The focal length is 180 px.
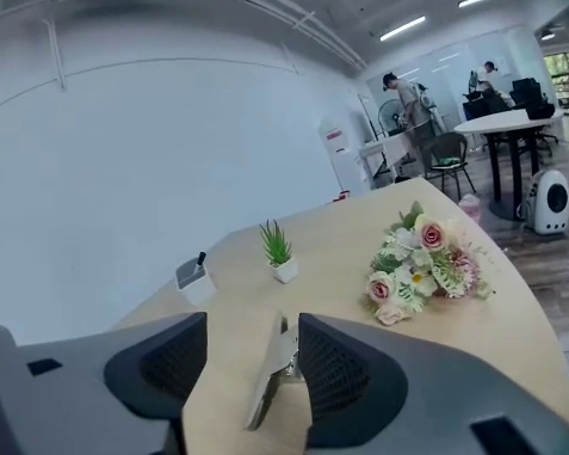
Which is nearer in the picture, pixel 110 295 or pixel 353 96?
pixel 110 295

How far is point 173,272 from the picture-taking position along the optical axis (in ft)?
2.849

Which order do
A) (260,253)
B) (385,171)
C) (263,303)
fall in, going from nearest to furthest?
(263,303)
(260,253)
(385,171)

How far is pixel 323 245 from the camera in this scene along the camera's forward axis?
46.5 centimetres

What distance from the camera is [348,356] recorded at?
0.204ft

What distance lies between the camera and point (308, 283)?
0.351 meters

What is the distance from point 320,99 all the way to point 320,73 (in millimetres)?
954

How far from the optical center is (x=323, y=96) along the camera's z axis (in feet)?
8.875

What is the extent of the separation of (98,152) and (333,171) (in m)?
2.483

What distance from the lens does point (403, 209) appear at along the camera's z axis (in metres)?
0.449

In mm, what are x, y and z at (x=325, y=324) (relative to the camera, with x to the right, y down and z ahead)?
(21, 48, 84)

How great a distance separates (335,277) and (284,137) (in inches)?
68.26

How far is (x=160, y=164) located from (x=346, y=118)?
11.637 ft

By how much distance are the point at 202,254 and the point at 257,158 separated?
1.163 m

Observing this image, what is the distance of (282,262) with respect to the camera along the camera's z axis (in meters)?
0.374

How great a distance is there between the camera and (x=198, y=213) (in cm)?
101.8

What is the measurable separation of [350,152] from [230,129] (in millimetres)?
1660

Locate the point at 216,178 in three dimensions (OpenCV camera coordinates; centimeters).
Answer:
(-45.4, -33.5, 113.1)

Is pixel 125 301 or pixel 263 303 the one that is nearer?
pixel 263 303

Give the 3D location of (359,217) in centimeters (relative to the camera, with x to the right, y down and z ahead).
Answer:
(22.1, -2.7, 52.0)

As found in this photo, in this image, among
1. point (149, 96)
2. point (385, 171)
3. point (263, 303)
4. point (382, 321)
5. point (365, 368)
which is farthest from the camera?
point (385, 171)

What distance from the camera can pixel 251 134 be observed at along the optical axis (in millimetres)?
1415

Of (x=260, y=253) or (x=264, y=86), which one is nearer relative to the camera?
(x=260, y=253)
